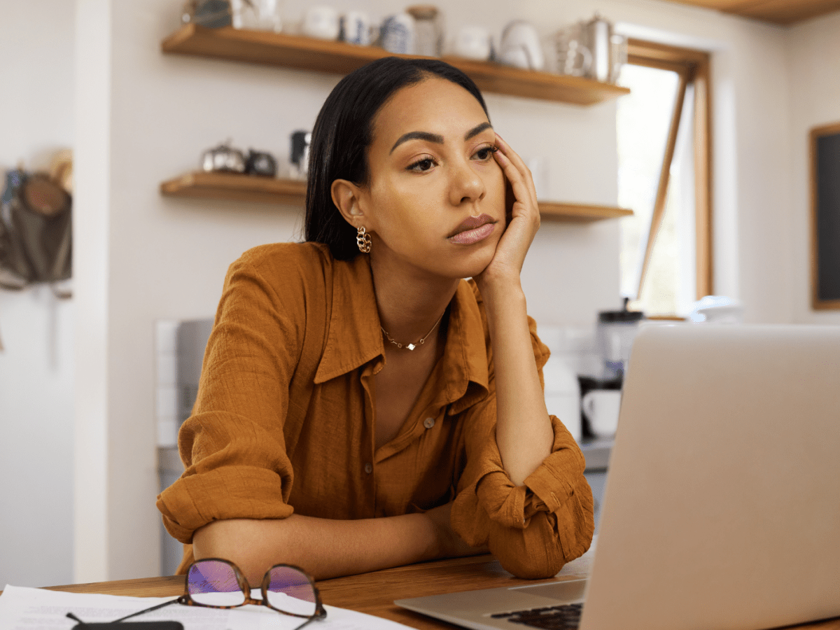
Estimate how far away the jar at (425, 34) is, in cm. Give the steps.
Endpoints: (422, 4), (433, 56)
Physical size ≈ 17.3 cm
Size in the image = sqrt((433 - 422)^2 + (56 - 4)^2) = 53 px
Focal length ≈ 860 px
Distance = focal length * physical size / size in the image = 860 * 17.3 / 53 = 280.7 cm
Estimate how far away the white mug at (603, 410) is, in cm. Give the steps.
Endpoints: (601, 389), (601, 438)
Physical size ≈ 15.8 cm
Size in the image = 438 - 389 = 49 px
Distance = focal length * physical size / size in the image = 860 * 15.8 / 49 = 277.3 cm
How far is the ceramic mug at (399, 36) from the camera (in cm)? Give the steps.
Endpoints: (398, 13), (398, 53)
Physical size ≈ 12.8 cm
Size in the image = 53 - 13 = 40 px
Distance = focal length * physical size / size in the image = 860 * 12.8 / 40 = 275.2 cm
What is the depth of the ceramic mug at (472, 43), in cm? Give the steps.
Endpoints: (454, 45), (491, 44)
Physical size ≈ 12.4 cm
Size in the image = sqrt((491 - 454)^2 + (45 - 44)^2) = 37 px
Distance = focal length * physical size / size in the image = 860 * 12.4 / 37 = 288.2 cm
